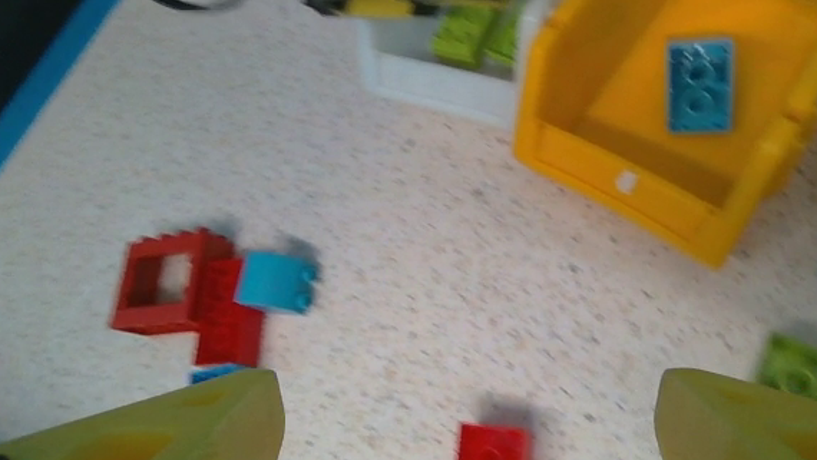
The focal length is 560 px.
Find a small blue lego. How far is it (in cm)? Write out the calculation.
Location: (701, 62)
Edge pixels: (700, 39), (700, 132)
Apparent size = 132 − 39 = 93 px
True size ≈ 4.8 cm
Depth = focal length × true size / apparent size = 560 × 4.8 / 93 = 28.9 cm
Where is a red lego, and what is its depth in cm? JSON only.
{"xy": [493, 454], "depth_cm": 25.5}
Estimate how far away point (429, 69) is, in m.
0.328
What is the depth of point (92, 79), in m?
0.520
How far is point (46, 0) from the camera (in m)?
0.573
